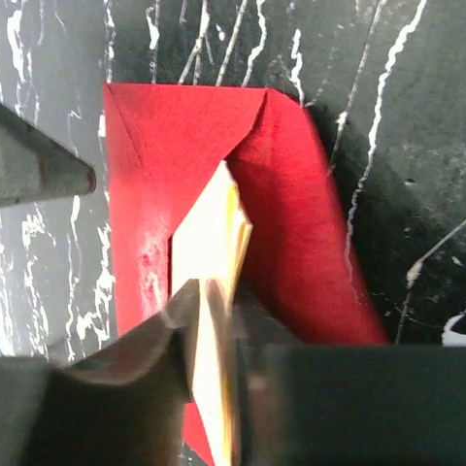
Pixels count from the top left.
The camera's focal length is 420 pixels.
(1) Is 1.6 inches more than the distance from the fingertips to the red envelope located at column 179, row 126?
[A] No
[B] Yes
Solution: A
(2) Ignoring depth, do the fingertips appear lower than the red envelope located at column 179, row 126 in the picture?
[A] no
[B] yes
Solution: B
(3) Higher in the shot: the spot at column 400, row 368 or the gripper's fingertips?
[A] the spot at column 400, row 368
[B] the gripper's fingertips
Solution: B
